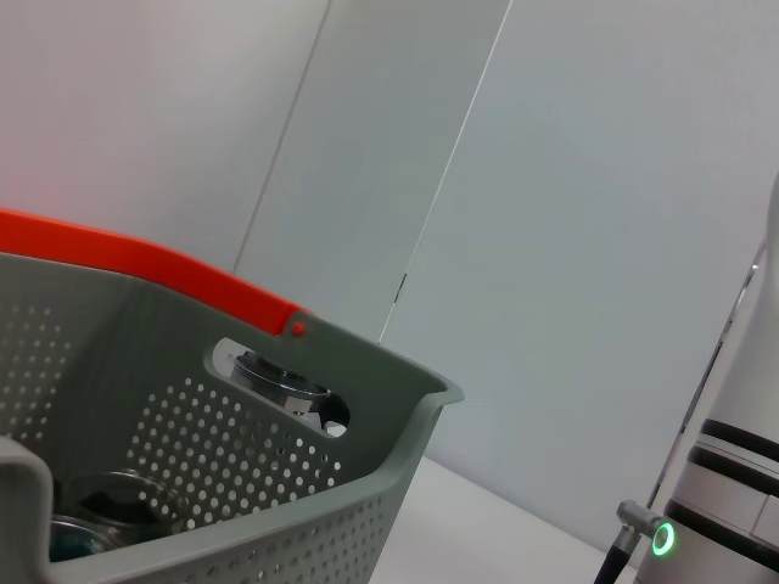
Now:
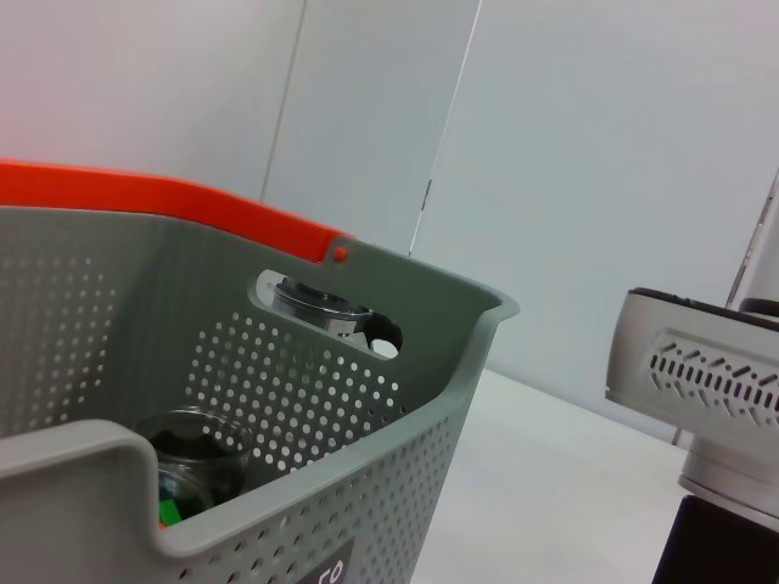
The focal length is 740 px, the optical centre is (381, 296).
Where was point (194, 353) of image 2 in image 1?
[141, 415]
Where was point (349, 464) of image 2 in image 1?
[265, 526]
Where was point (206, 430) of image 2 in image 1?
[142, 496]
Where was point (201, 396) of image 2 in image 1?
[142, 460]
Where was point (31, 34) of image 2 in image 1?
[24, 91]
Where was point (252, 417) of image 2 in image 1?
[191, 487]
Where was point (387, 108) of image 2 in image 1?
[368, 200]
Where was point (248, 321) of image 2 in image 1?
[200, 388]
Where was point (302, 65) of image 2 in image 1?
[288, 150]
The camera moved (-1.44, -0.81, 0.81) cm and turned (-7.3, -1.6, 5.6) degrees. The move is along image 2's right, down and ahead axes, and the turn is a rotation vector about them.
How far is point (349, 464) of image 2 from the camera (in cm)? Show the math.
Same point in image 1: (265, 526)
Lens distortion: small
Corrected for the turn = (265, 526) rotated by (7.3, 1.6, -5.6) degrees = (307, 434)
Shift in x = 307 - 349 = -42 px
Pixels from centre = 307 - 381 = -74 px
Depth = (focal length * move right - pixels from centre * move ahead) / shift = (740 * (-1.44) - (-74) * 0.81) / (-42) = (-1065.6 - (-59.94)) / (-42) = -1005.66 / (-42) = 23.9 cm
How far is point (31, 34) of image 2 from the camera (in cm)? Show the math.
Same point in image 1: (24, 91)
Lens distortion: small
Corrected for the turn = (24, 91) rotated by (7.3, 1.6, -5.6) degrees = (12, 26)
Shift in x = 12 - 31 = -19 px
Pixels from centre = 12 - 381 = -369 px
Depth = (focal length * move right - pixels from centre * move ahead) / shift = (740 * (-1.44) - (-369) * 0.81) / (-19) = (-1065.6 - (-298.89)) / (-19) = -766.71 / (-19) = 40.4 cm
